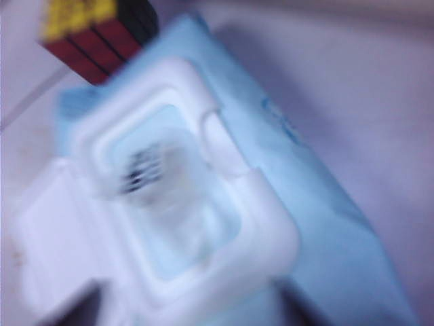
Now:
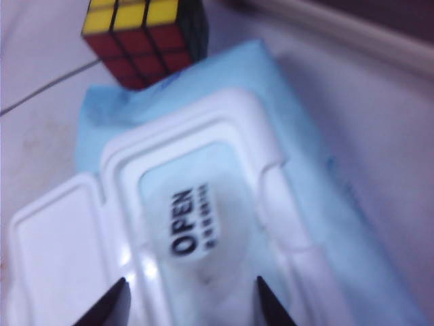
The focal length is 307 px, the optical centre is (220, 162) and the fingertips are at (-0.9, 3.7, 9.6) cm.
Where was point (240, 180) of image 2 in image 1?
[184, 131]
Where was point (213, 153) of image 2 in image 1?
[161, 115]
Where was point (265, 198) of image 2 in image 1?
[207, 141]
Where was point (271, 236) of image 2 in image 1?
[216, 169]
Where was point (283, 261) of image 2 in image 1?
[229, 187]
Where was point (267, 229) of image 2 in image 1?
[212, 165]
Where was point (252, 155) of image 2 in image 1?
[191, 109]
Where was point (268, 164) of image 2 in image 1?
[203, 112]
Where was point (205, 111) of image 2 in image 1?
[149, 83]
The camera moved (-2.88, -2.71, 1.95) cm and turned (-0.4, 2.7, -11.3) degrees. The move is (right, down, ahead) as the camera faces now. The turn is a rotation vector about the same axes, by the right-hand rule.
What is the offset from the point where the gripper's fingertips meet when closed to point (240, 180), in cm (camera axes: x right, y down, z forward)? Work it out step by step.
In image 1: (184, 131)
Lens distortion: small
Without the rotation = (184, 131) rotated by (0.4, -2.7, 11.3) degrees = (176, 121)
Shift in x = 176 - 240 = -64 px
Pixels from centre = 176 - 220 = -44 px
Depth = (focal length × move right - pixels from centre × move ahead) / shift = (307 × (-2.88) - (-44) × 1.95) / (-64) = (-884.16 - (-85.8)) / (-64) = -798.36 / (-64) = 12.5 cm
Right of the camera = (x - centre x) × depth / focal length = (240 - 220) × 12.5 / 307 = 0.8 cm
Down from the camera = (y - centre y) × depth / focal length = (180 - 162) × 12.5 / 307 = 0.7 cm
Offset = (right, down, depth) - fingertips = (0.8, 0.7, 12.5) - (-0.9, 3.7, 9.6) = (1.7, -3.0, 2.9) cm
Would the fingertips close on that exact spot? no
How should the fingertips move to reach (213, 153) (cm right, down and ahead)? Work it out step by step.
In image 1: (161, 115)
Lens distortion: small
Without the rotation = (161, 115) rotated by (0.4, -2.7, 11.3) degrees = (157, 100)
Shift in x = 157 - 213 = -56 px
Pixels from centre = 157 - 220 = -63 px
Depth = (focal length × move right - pixels from centre × move ahead) / shift = (307 × (-2.88) - (-63) × 1.95) / (-56) = (-884.16 - (-122.85)) / (-56) = -761.31 / (-56) = 13.6 cm
Right of the camera = (x - centre x) × depth / focal length = (213 - 220) × 13.6 / 307 = -0.3 cm
Down from the camera = (y - centre y) × depth / focal length = (153 - 162) × 13.6 / 307 = -0.4 cm
Offset = (right, down, depth) - fingertips = (-0.3, -0.4, 13.6) - (-0.9, 3.7, 9.6) = (0.6, -4.1, 4.0) cm
Would the fingertips close on that exact spot? no
